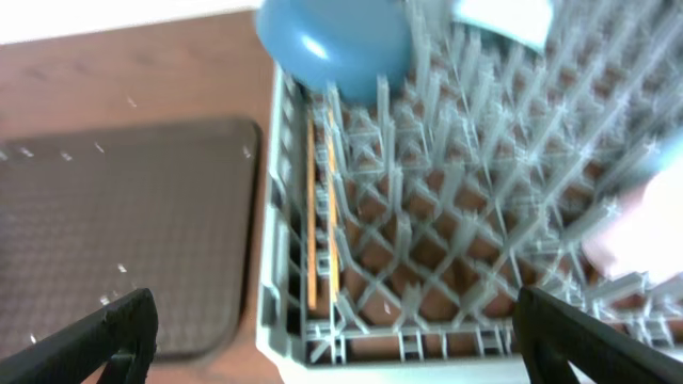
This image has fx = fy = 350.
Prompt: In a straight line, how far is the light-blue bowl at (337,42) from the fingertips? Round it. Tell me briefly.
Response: About 0.33 m from the light-blue bowl at (337,42).

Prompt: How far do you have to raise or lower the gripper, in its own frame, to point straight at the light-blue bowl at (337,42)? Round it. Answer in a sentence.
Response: Shift 0.06 m up.

